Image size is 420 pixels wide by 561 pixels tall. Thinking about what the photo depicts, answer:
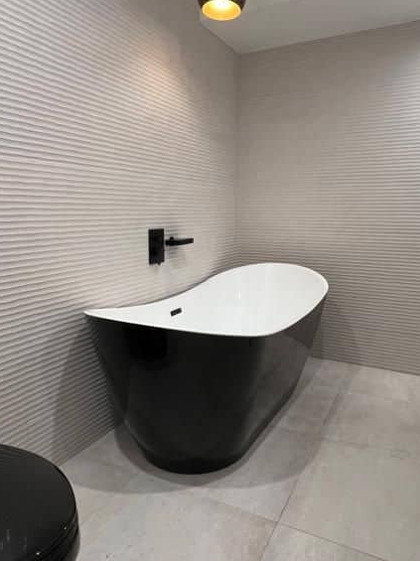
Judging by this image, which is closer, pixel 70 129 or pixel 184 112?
pixel 70 129

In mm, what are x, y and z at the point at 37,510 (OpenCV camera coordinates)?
(-361, 478, 853)

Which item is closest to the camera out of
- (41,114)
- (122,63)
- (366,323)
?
(41,114)

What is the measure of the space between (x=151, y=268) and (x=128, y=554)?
4.35 ft

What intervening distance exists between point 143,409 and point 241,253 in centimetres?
188

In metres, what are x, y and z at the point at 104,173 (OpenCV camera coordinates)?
(-0.51, -0.53, 1.80)

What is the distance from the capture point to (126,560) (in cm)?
131

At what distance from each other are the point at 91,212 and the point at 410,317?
2224 mm

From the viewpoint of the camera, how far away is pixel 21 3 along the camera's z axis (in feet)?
4.46

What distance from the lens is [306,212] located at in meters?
2.89

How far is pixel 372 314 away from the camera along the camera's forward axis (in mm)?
2749

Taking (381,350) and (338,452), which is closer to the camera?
(338,452)

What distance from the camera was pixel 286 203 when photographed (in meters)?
2.95

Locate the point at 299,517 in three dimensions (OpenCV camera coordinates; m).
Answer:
(0.33, 0.86, 1.45)

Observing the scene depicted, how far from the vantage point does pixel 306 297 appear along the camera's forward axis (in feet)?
8.84

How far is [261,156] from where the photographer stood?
298 cm

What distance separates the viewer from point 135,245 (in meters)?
2.07

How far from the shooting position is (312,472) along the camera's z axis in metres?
1.70

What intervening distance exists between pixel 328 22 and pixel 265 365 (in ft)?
7.63

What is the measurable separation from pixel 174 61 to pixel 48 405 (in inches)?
78.5

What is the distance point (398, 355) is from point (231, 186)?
71.4 inches

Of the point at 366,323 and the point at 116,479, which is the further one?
the point at 366,323

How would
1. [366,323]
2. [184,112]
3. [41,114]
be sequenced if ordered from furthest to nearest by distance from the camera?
[366,323] > [184,112] > [41,114]
